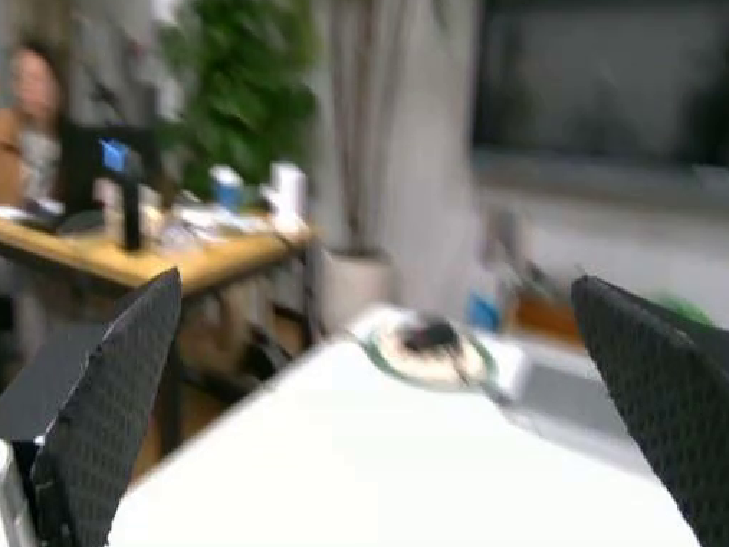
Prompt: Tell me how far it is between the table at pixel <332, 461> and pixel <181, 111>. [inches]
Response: 96.9 in.

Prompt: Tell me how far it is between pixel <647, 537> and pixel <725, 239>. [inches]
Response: 82.6 in.

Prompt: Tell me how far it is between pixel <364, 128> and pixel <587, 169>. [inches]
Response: 45.6 in.

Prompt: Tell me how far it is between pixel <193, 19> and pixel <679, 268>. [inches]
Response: 103.6 in.

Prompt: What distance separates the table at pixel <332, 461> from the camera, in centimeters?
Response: 52.0 cm.

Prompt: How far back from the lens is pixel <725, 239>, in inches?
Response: 83.0 in.

